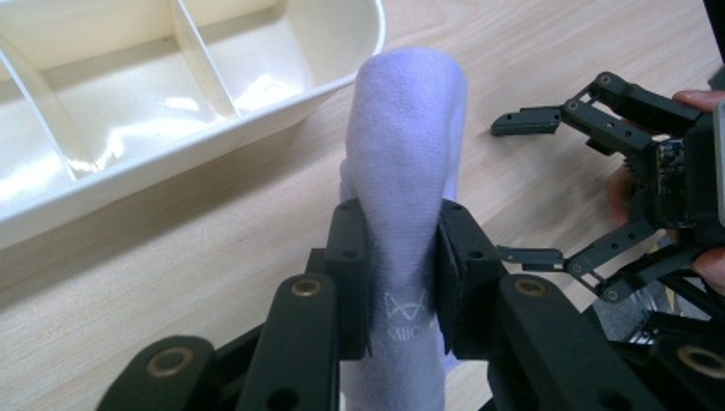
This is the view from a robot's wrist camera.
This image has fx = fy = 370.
The camera is separated from pixel column 62, row 156 by 122 mm.
The camera is separated from pixel column 496, row 28 by 262 mm.
The camera is separated from pixel column 224, row 17 by 184 mm.
The camera is separated from pixel column 74, row 309 by 156 mm.
